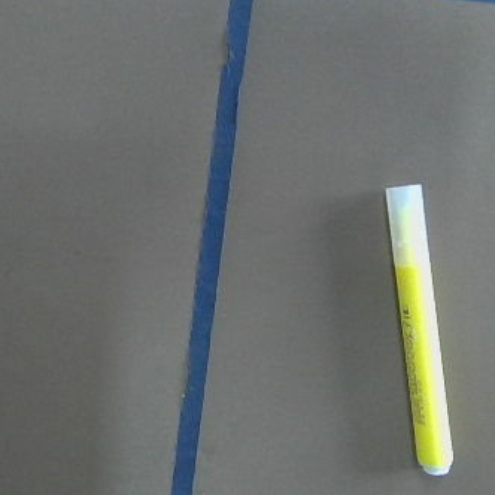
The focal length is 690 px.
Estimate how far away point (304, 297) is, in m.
0.321
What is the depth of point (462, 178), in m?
0.316
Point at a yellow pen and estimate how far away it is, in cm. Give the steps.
Location: (418, 340)
Opposite edges: (402, 187), (436, 474)
Apparent span = √((436 - 402)² + (474 - 187)²) = 289 px
Actual span ≈ 13.4 cm
Depth = focal length · actual span / apparent span = 690 · 13.4 / 289 = 32.0 cm
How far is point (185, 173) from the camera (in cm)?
31.9
